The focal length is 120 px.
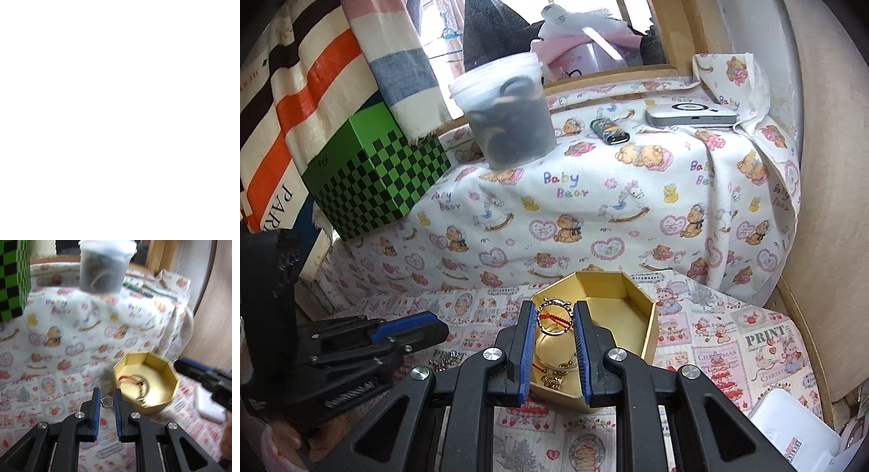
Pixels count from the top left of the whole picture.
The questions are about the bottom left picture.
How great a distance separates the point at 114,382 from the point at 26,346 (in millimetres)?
162

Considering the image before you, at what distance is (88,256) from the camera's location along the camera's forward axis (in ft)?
0.451

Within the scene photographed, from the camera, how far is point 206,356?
309 mm

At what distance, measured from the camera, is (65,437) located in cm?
5.4

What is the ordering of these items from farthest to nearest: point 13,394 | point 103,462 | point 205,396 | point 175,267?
point 175,267 > point 205,396 > point 13,394 > point 103,462

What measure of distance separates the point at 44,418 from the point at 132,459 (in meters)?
0.156

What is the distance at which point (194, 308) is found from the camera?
314 mm

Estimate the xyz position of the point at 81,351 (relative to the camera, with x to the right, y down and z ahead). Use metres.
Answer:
(-0.064, -0.008, 0.222)

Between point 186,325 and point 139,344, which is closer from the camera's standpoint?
point 139,344

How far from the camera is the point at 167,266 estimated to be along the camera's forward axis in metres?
0.300

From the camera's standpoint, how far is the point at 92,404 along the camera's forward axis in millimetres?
90

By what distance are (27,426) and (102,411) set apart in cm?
13.2

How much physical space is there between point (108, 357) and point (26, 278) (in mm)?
231

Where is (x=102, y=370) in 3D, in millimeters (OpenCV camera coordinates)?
(-28, 31, 255)

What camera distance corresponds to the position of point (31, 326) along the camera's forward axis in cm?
13.6

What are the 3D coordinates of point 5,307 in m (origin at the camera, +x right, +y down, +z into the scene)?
(-0.117, -0.055, 0.084)

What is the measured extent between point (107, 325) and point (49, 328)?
100mm

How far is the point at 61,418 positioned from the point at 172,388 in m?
0.215

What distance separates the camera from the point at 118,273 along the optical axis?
16.6cm

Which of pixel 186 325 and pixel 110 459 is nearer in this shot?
pixel 110 459

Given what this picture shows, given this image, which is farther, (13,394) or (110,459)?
(13,394)

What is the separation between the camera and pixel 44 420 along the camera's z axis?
152mm

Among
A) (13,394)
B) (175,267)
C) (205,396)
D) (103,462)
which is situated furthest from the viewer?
(175,267)
